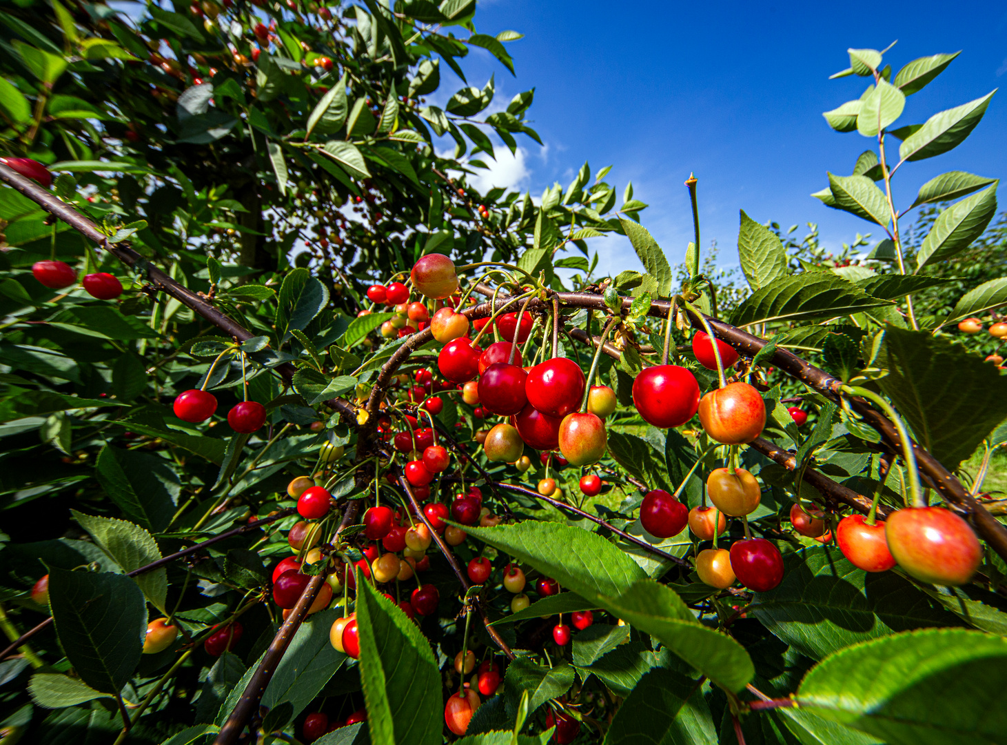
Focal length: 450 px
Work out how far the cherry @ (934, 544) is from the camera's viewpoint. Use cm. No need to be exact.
Depth: 10 cm.
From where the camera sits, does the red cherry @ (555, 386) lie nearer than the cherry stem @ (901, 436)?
No
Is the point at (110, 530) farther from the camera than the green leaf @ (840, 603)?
Yes
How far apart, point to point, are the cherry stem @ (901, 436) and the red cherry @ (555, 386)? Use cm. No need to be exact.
Looks like 8 cm.
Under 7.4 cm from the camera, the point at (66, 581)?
No
